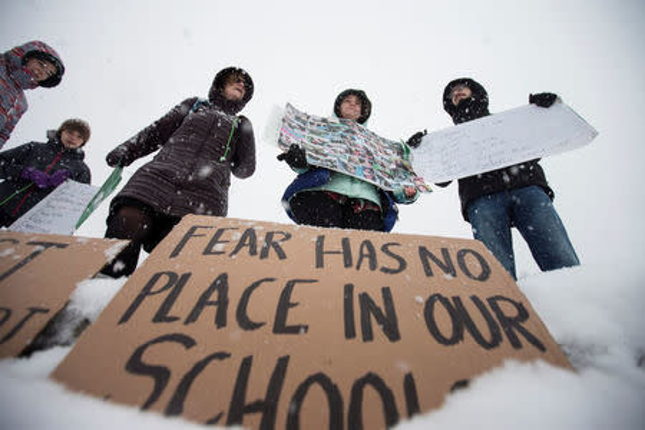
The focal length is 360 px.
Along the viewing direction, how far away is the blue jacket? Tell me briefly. Close to 6.5 feet.
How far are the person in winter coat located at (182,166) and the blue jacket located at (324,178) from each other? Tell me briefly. Roughly 2.4 feet.
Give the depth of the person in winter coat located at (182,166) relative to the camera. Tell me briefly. Around 6.1 feet.
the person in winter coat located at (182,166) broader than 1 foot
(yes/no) Yes.
